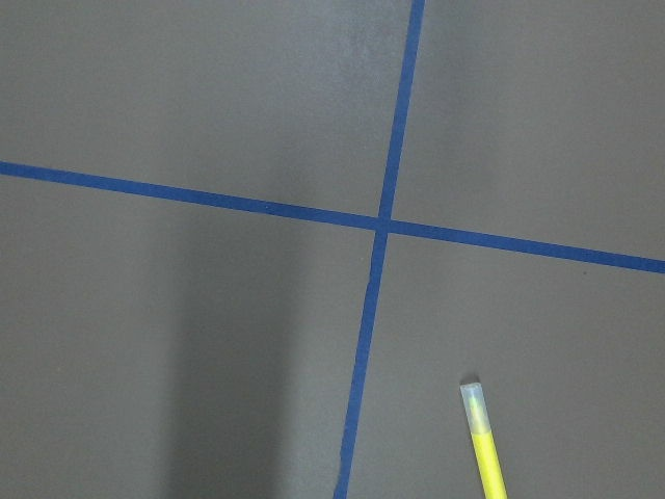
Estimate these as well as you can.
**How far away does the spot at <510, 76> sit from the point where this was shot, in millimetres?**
378 millimetres

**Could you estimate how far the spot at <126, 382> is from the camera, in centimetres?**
37.2 centimetres

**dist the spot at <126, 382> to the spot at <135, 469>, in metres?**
0.067 metres

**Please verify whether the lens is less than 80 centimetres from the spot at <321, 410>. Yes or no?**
yes

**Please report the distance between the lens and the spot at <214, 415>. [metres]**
0.370 metres

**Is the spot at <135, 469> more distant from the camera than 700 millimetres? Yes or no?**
no

